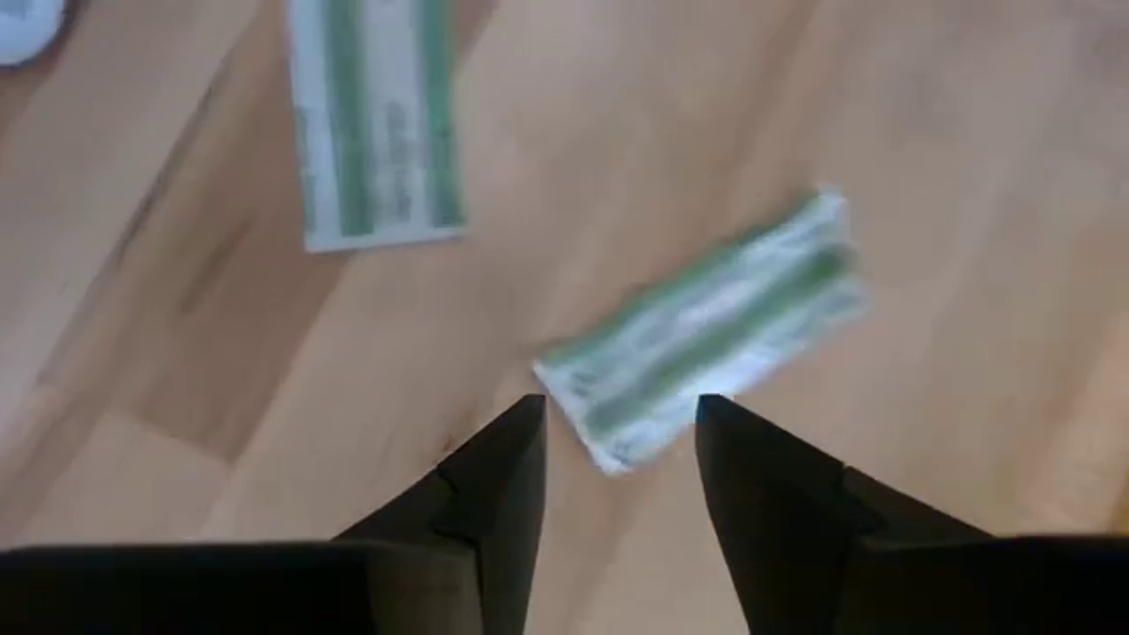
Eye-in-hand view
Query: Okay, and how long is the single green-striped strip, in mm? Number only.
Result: 90
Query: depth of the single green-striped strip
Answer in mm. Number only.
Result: 149
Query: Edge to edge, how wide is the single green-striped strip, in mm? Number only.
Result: 36
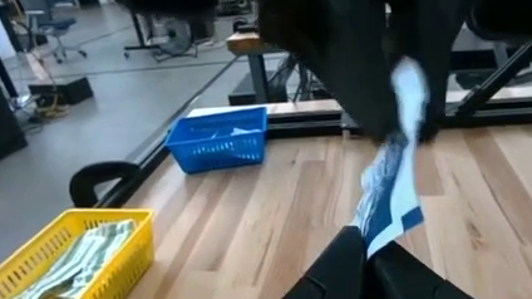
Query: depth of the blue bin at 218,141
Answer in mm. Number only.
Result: 614
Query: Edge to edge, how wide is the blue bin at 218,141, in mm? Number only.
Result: 143
